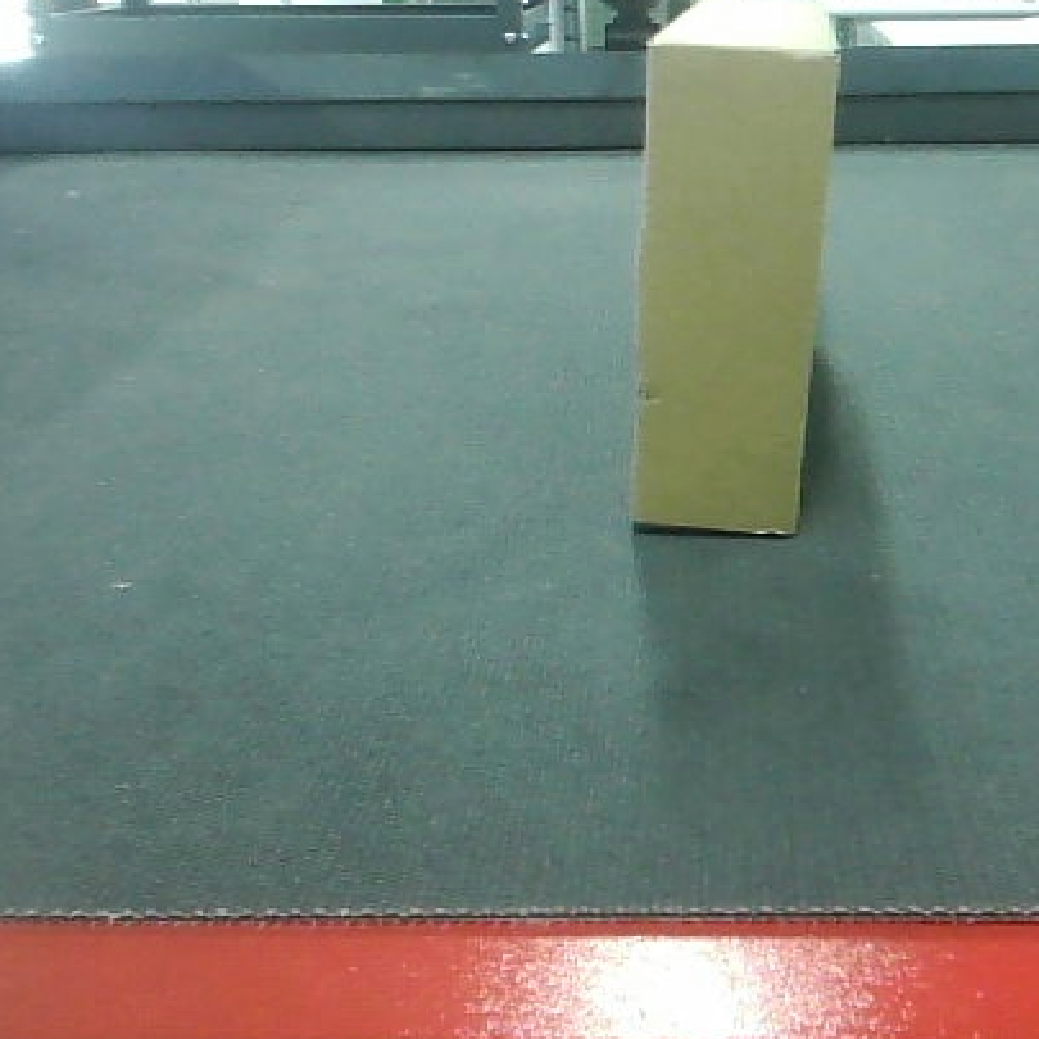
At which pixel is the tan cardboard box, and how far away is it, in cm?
(740, 93), 35.4 cm
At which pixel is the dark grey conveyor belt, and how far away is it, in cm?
(252, 434), 52.5 cm
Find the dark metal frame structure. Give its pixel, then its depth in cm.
(498, 29), 182.7 cm
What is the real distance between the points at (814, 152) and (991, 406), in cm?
20.4
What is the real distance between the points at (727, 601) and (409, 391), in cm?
24.9
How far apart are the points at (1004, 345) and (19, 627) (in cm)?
43.5
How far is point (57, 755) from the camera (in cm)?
31.6
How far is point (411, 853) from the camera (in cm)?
27.8
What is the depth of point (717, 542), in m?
0.407
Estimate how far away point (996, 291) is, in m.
0.701
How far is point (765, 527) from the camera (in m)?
0.405
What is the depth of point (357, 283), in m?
0.742
